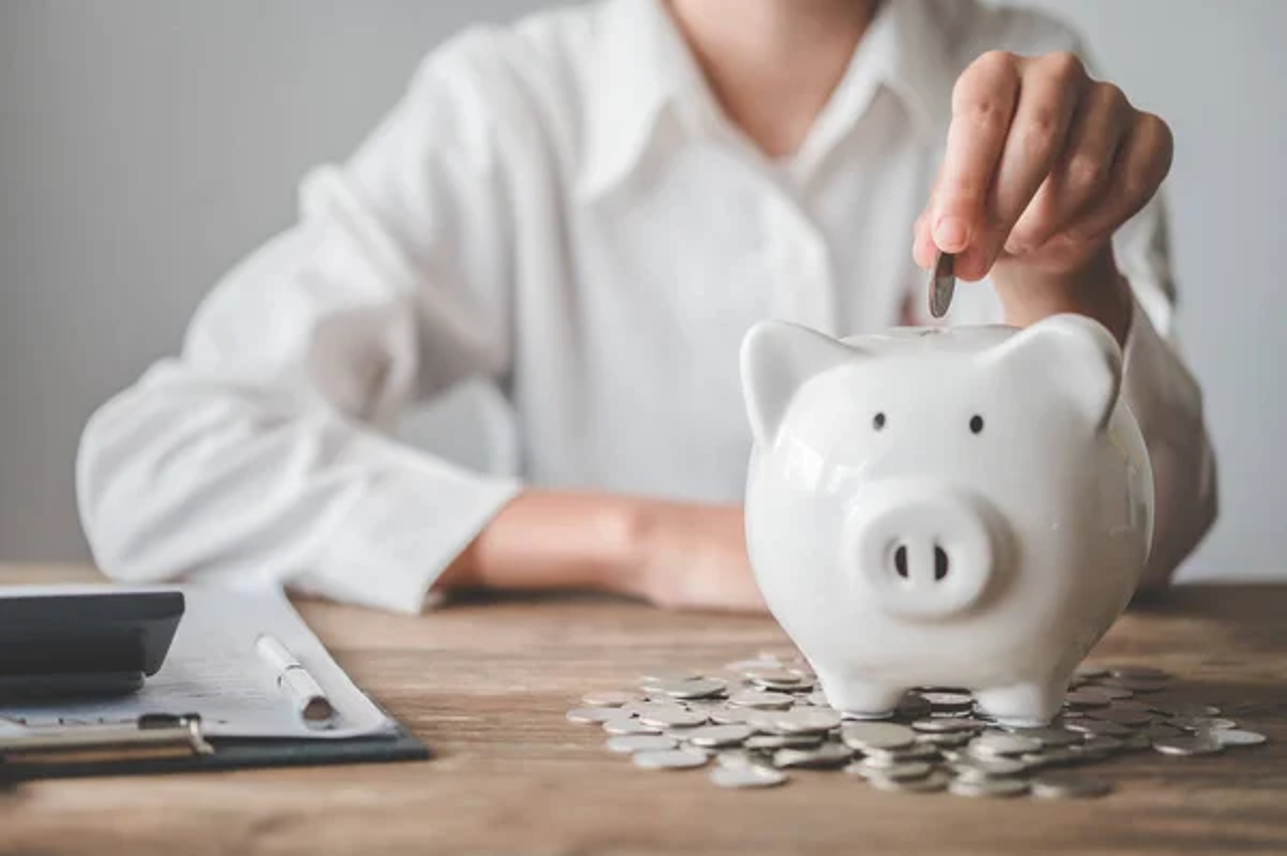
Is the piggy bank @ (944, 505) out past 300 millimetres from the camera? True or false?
True

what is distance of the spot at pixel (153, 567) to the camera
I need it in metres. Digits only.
1.177

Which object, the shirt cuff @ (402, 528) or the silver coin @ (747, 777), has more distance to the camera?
shirt cuff

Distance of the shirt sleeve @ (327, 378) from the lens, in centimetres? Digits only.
127.6

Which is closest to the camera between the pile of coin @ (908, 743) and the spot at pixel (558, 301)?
pile of coin @ (908, 743)

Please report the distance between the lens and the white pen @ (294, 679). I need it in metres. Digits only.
0.811

